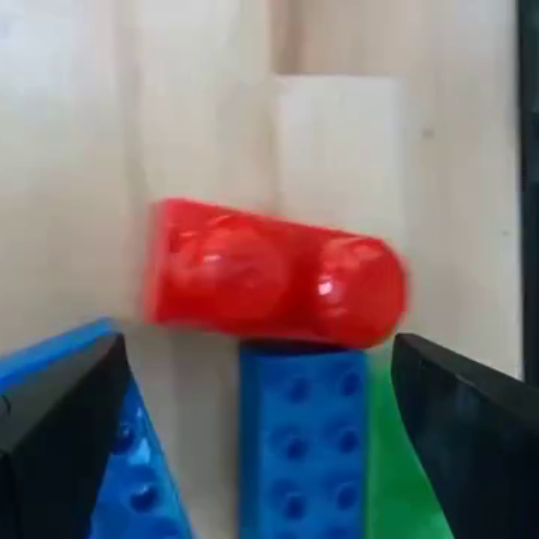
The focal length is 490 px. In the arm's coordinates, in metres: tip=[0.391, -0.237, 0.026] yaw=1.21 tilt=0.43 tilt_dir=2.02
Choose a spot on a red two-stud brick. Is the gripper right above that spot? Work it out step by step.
Red two-stud brick: pixel (271, 285)
Going straight down, the gripper lands at: (221, 335)
Error right in the image ~ 0.003 m
Error up in the image ~ 0.017 m
Image right, in the arm's axes = (cos(yaw), sin(yaw)) = (cos(1.21), sin(1.21)) = (0.353, 0.936)
Image up, in the arm's axes = (-sin(yaw), cos(yaw)) = (-0.936, 0.353)
Move = error right * image right + error up * image up = 0.003 * (0.353, 0.936) + 0.017 * (-0.936, 0.353) = (-0.015, 0.009) m
Goal = tip + move = (0.391, -0.237) + (-0.015, 0.009) = (0.376, -0.228) m
Length of the move = sqrt((-0.015)**2 + 0.009**2) = 0.017 m
Lined up (within 0.02 m)? 0.017 < 0.02, so yes
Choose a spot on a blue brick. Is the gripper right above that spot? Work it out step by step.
Blue brick: pixel (303, 434)
Going straight down, the gripper lands at: (221, 335)
Error right in the image ~ 0.015 m
Error up in the image ~ -0.023 m
Image right, in the arm's axes = (cos(yaw), sin(yaw)) = (cos(1.21), sin(1.21)) = (0.353, 0.936)
Image up, in the arm's axes = (-sin(yaw), cos(yaw)) = (-0.936, 0.353)
Move = error right * image right + error up * image up = 0.015 * (0.353, 0.936) + (-0.023) * (-0.936, 0.353) = (0.027, 0.006) m
Goal = tip + move = (0.391, -0.237) + (0.027, 0.006) = (0.418, -0.231) m
Length of the move = sqrt(0.027**2 + 0.006**2) = 0.028 m
Lined up (within 0.02 m)? 0.028 >= 0.02, so no
